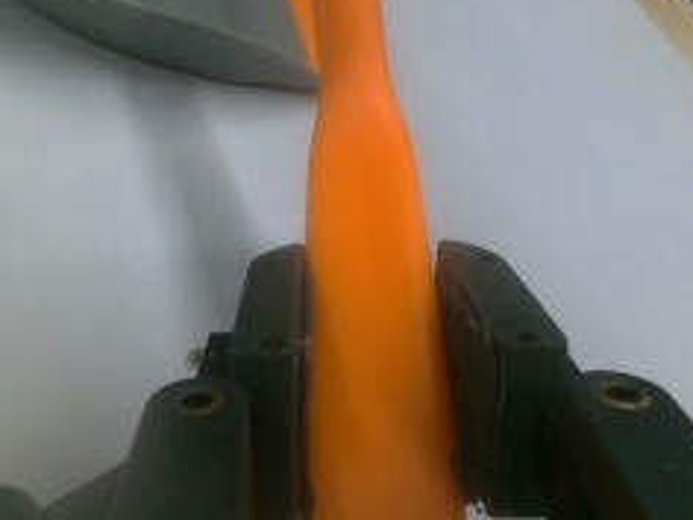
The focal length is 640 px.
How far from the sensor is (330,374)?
0.276ft

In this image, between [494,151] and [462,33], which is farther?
[462,33]

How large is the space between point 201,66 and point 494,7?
0.538 feet

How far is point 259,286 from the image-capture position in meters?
0.09

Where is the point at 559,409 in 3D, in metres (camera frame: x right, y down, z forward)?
(0.023, 0.017, 0.071)

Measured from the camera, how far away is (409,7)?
0.28m

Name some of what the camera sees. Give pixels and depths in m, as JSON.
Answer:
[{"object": "brush handle", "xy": [362, 174], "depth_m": 0.092}]

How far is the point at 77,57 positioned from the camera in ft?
0.67

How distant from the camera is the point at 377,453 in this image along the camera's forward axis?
0.256 feet

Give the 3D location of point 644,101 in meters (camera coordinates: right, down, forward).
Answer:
(0.134, -0.071, 0.292)

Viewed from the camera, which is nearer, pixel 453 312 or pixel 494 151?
pixel 453 312

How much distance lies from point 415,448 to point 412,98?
0.607ft

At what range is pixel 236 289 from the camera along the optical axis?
169 millimetres

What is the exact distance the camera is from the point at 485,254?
101mm

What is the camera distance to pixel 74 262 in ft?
0.52

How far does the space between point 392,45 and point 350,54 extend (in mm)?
174

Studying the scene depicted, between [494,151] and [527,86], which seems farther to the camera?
[527,86]

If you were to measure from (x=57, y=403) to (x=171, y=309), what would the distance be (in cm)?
3.5
